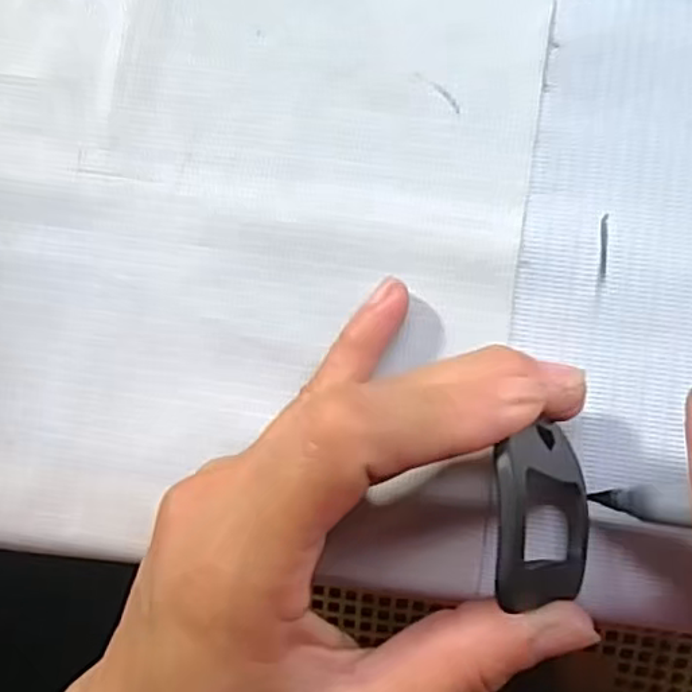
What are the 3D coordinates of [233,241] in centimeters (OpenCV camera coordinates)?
(-3.1, -2.9, 21.1)

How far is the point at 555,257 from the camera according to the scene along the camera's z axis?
0.652 ft

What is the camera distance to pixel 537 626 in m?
0.156

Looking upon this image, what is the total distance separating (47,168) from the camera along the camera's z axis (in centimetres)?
21.5

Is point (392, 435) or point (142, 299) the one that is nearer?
point (392, 435)

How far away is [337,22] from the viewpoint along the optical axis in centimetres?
20.9

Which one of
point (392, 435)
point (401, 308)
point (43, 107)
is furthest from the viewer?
point (43, 107)

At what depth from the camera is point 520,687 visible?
1.179 ft

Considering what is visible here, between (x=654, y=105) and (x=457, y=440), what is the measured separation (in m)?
0.116

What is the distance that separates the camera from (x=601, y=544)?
0.196 m

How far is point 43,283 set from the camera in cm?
21.2

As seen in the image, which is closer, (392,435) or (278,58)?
(392,435)

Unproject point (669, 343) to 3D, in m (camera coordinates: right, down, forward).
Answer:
(0.084, -0.001, 0.195)

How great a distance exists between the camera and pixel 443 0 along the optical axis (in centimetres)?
20.6

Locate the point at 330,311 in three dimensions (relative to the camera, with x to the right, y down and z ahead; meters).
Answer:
(-0.004, -0.009, 0.208)

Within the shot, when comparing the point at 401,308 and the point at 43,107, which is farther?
the point at 43,107

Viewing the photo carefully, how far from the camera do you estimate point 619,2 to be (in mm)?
200

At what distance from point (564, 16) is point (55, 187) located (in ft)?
0.481

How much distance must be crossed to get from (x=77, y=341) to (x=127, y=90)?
72 millimetres

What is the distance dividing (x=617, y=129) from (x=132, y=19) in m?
0.138

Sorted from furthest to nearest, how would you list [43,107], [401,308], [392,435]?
[43,107]
[401,308]
[392,435]

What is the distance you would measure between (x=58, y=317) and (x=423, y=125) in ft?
0.371

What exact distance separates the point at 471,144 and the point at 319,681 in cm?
13.8
